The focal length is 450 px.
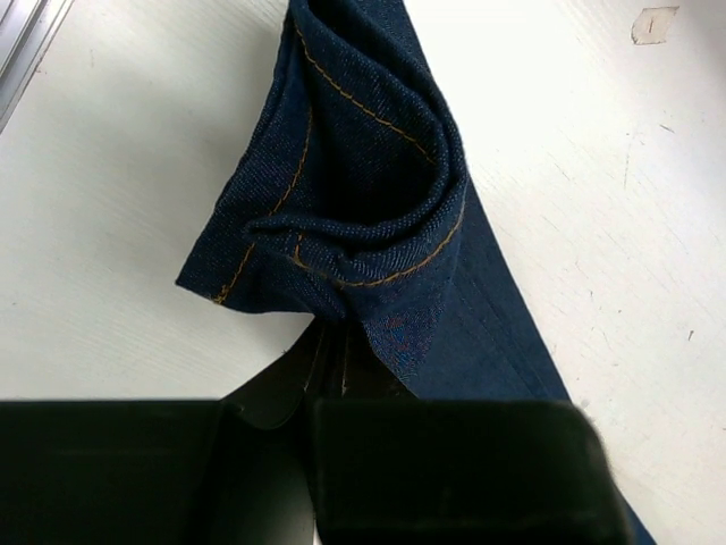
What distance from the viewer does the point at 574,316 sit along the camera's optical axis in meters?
0.359

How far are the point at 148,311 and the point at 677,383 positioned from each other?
0.465m

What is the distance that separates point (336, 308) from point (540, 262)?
0.796 feet

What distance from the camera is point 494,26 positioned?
0.261m

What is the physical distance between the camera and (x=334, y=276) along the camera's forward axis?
130mm

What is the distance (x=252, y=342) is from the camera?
1.015 ft

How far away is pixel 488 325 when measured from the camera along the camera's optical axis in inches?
13.13

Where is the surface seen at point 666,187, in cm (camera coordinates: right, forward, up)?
(23.3, 32.9, 6.6)

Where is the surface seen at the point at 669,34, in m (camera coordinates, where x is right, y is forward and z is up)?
(0.203, 0.284, 0.156)

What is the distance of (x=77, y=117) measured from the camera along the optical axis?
237 mm

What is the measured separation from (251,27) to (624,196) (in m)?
0.279

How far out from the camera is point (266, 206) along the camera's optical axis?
152mm

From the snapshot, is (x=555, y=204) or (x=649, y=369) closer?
(x=555, y=204)

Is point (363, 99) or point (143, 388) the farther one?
point (143, 388)

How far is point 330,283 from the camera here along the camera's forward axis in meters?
0.132

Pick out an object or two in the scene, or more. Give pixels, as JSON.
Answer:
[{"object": "leg hem", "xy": [340, 216]}]

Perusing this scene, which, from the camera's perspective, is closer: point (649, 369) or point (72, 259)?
point (72, 259)

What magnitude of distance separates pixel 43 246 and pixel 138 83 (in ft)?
0.365
